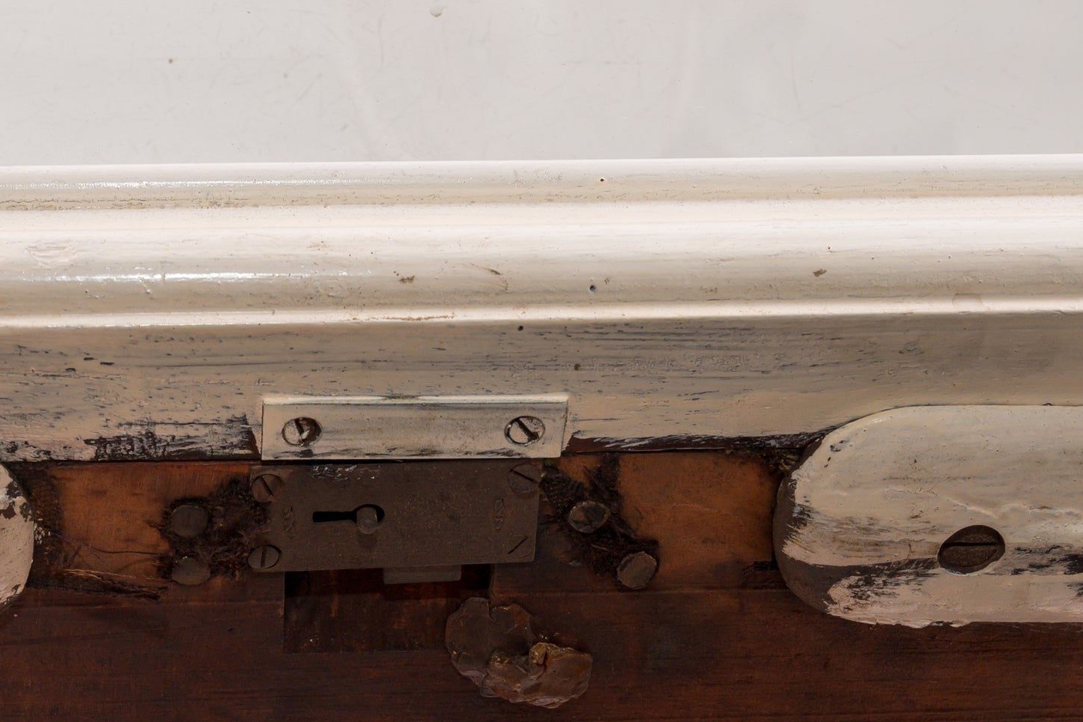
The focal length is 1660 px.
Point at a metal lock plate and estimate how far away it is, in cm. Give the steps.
Location: (395, 514)
Edges: (270, 517), (537, 508)
Apparent size = √((537 - 270)² + (517 - 508)²) = 267 px
Actual size ≈ 6.1 cm
Distance = focal length × actual size / apparent size = 1660 × 6.1 / 267 = 37.9 cm
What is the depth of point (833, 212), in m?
0.36
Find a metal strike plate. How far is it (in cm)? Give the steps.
Location: (413, 428)
Edges: (262, 431), (566, 425)
Apparent size = √((566 - 262)² + (431 - 425)²) = 304 px
Actual size ≈ 6.7 cm
Distance = focal length × actual size / apparent size = 1660 × 6.7 / 304 = 36.6 cm
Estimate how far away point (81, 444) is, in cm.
37.4
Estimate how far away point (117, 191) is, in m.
0.36
